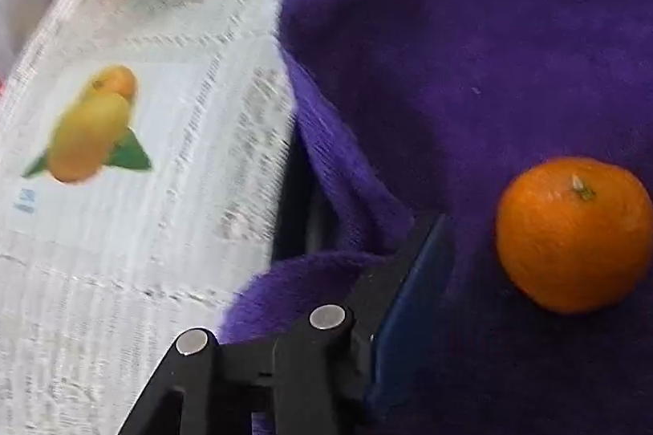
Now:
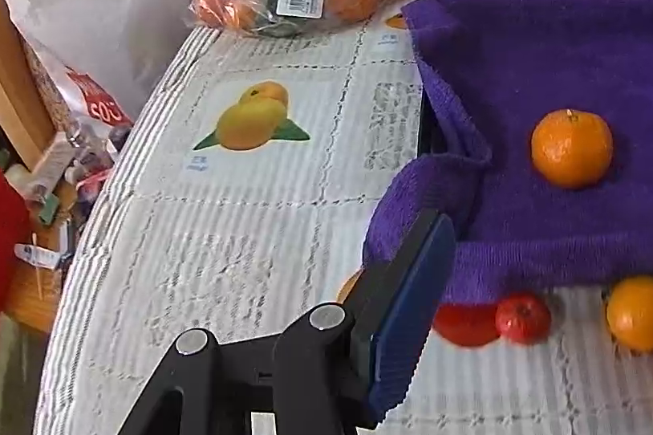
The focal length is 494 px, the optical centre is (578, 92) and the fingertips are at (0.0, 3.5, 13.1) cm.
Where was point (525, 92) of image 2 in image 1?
[492, 90]
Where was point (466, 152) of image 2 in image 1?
[371, 235]
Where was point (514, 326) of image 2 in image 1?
out of view
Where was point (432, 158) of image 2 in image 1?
[298, 265]
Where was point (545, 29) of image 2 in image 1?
out of view
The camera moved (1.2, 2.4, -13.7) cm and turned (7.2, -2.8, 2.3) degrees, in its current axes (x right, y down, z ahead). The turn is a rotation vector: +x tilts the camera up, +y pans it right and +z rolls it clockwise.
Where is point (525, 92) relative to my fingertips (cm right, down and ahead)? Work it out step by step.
Match in image 1: (492, 90)
Lens distortion: small
With the camera's turn undone = (492, 90) rotated by (-7.2, 2.8, -2.3) degrees = (517, 155)
Shift in y = 155 - 92 = 63 px
Pixels from centre = 155 - 92 = 63 px
Depth = (focal length × move down - pixels from centre × move ahead) / shift = (494 × 2.4 - 63 × (-13.7)) / 63 = (1185.6 - (-863.1)) / 63 = 2048.7 / 63 = 32.5 cm
Right of the camera = (x - centre x) × depth / focal length = (525 - 578) × 32.5 / 494 = -3.5 cm
Down from the camera = (y - centre y) × depth / focal length = (92 - 92) × 32.5 / 494 = 0.0 cm
From the fingertips = (right, down, depth) - fingertips = (-3.5, 0.0, 32.5) - (0.0, 3.5, 13.1) = (-3.5, -3.5, 19.4) cm
Between the fingers? no
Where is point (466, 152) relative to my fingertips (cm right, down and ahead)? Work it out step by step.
Match in image 1: (371, 235)
Lens distortion: noticeable, but triangulation still works here
With the camera's turn undone = (371, 235) rotated by (-7.2, 2.8, -2.3) degrees = (397, 310)
Shift in y = 310 - 152 = 158 px
Pixels from centre = 310 - 92 = 218 px
Depth = (focal length × move down - pixels from centre × move ahead) / shift = (494 × 2.4 - 218 × (-13.7)) / 158 = (1185.6 - (-2986.6)) / 158 = 4172.2 / 158 = 26.4 cm
Right of the camera ≈ -6.2 cm
Down from the camera ≈ 3.3 cm
From the fingertips = (right, down, depth) - fingertips = (-6.2, 3.3, 26.4) - (0.0, 3.5, 13.1) = (-6.2, -0.2, 13.3) cm
Between the fingers? no
